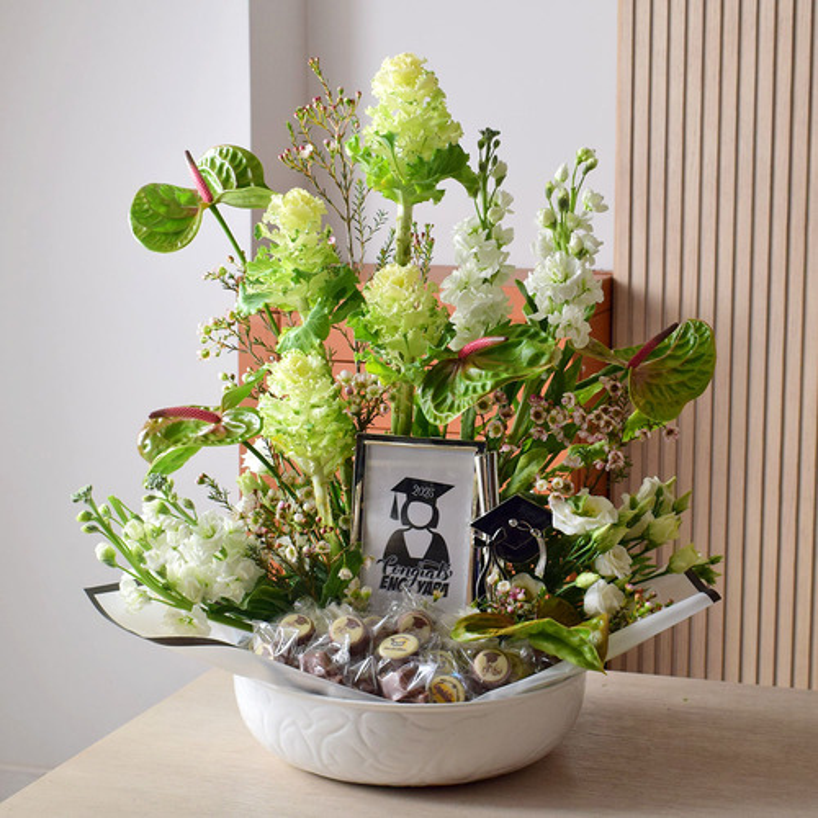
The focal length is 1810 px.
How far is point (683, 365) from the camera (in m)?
1.564
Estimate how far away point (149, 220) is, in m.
1.612
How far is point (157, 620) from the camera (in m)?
1.586
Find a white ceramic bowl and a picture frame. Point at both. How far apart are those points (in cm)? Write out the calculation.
White ceramic bowl: pixel (409, 732), depth ≈ 146.0 cm
Picture frame: pixel (416, 517), depth ≈ 158.4 cm
Gap in the image plane ≈ 16.6 cm
Depth gap = 158.4 − 146.0 = 12.4 cm
Total distance = √(gap in the image plane² + depth gap²) = √(16.6² + 12.4²) = 20.7 cm
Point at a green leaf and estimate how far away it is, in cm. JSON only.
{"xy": [543, 637], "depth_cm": 147.5}
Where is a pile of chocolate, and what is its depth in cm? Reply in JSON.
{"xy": [395, 655], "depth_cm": 148.9}
